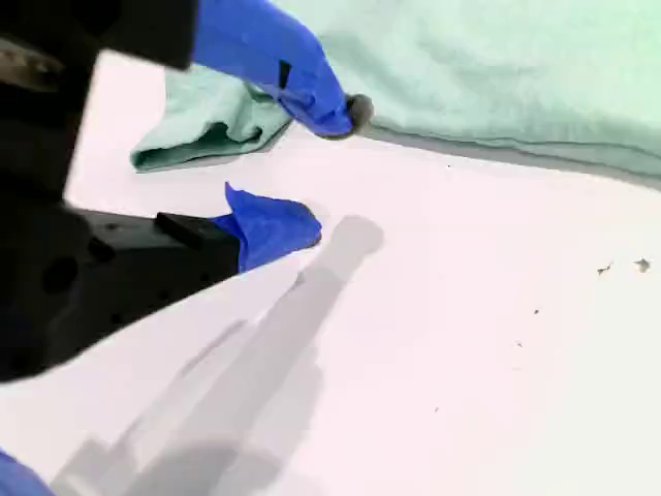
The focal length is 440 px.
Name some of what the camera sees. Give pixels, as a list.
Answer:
- short sleeve [208,135]
- tshirt [496,62]

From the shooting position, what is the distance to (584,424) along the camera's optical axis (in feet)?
0.37

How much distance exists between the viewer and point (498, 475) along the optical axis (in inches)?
4.37

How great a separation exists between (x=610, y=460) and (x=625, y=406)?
0.048ft

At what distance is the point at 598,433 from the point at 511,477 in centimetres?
2.4

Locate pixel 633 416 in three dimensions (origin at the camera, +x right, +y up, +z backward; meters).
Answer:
(0.068, -0.047, -0.111)

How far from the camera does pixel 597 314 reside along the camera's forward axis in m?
0.13

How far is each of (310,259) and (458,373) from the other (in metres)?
0.07

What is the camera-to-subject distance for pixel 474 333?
5.24 inches

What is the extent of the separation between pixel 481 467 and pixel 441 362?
0.03 metres

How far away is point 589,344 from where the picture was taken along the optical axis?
0.12m

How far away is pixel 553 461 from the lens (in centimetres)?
10.9

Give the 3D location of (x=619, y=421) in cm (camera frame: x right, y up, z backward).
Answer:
(6.4, -4.9, -11.1)

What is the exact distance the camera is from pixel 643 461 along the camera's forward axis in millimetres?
105

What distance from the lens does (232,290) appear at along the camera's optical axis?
0.561ft
